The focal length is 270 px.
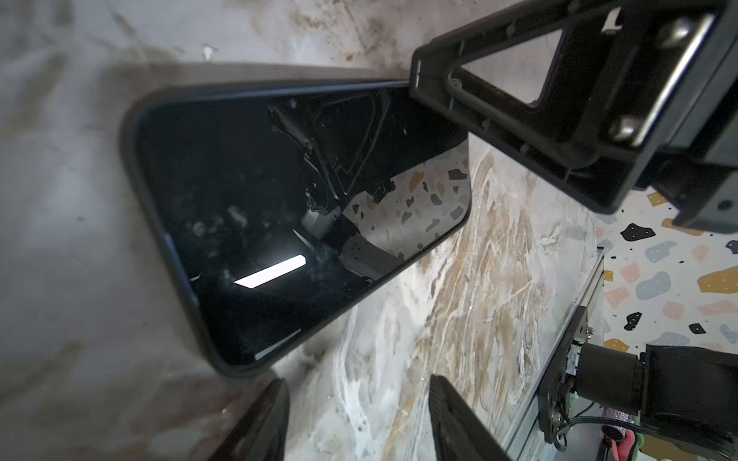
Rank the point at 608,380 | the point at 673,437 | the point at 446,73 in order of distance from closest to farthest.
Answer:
1. the point at 446,73
2. the point at 673,437
3. the point at 608,380

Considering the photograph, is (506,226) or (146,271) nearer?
(146,271)

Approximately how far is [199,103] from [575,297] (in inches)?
19.51

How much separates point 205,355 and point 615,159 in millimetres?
136

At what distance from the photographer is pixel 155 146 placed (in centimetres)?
6.7

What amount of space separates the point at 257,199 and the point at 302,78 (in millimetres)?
46

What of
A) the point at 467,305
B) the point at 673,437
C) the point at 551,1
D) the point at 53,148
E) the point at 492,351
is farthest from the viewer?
the point at 673,437

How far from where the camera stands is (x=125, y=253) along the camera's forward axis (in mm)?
66

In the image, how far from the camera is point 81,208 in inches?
2.37

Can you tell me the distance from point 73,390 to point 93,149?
53 mm

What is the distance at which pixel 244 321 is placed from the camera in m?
0.080

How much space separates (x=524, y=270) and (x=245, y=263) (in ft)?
0.842

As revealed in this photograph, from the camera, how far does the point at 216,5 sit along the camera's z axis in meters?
0.080

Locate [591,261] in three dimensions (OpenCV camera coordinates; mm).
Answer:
(379, 50, 484)

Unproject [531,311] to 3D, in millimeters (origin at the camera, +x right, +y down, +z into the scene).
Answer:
(161, 76, 277)

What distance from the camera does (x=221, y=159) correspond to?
3.08 inches

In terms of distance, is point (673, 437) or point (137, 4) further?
point (673, 437)

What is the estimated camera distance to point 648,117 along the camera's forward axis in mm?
82

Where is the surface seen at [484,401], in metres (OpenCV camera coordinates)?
(0.087, 0.122, 0.208)

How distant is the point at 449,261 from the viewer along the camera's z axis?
6.70 inches

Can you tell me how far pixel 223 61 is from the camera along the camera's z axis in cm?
8.2

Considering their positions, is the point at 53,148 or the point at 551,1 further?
the point at 551,1

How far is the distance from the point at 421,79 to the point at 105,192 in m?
0.104
